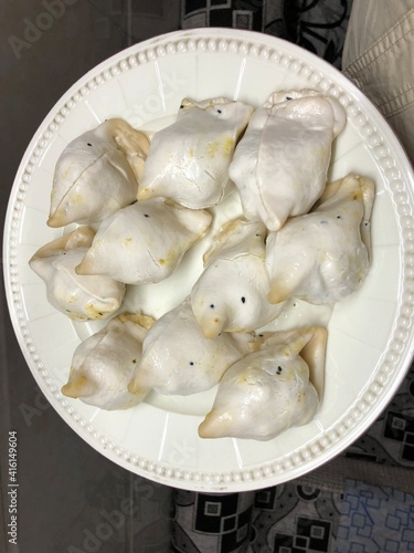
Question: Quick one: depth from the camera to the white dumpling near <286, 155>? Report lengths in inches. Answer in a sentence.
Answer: The camera is separated from the white dumpling near <286, 155> by 20.0 inches.

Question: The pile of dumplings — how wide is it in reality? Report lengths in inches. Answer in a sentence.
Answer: The estimated width of the pile of dumplings is 7.5 inches.

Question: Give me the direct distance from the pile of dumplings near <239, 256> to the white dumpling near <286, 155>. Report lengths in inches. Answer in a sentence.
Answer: The pile of dumplings near <239, 256> and the white dumpling near <286, 155> sit about 2.7 inches from each other.

